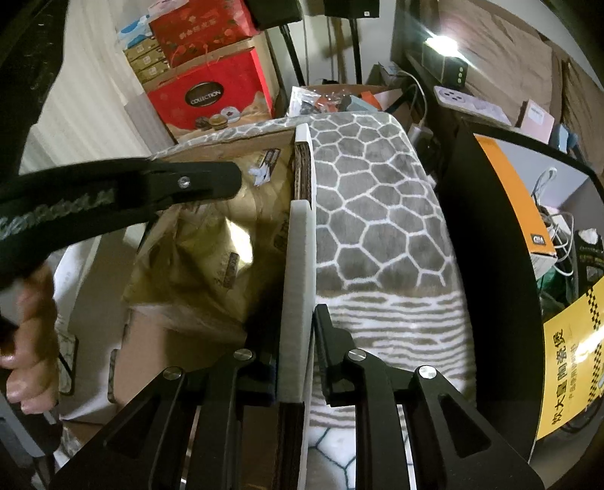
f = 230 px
The spot at pixel [227, 120] is further than the spot at pixel [150, 256] by how much? Answer in centimeters. Number only. -> 47.5
distance the spot at pixel [154, 365] and the spot at pixel [294, 279]
Answer in centimeters. Number only. -> 14.5
Quick one: the spot at pixel [294, 279] or the spot at pixel [283, 409], which is farther out from the camera? -> spot at pixel [294, 279]
What distance separates the spot at pixel [150, 256] from the spot at pixel [227, 120]? Answer in centimeters. Number only. -> 62.5
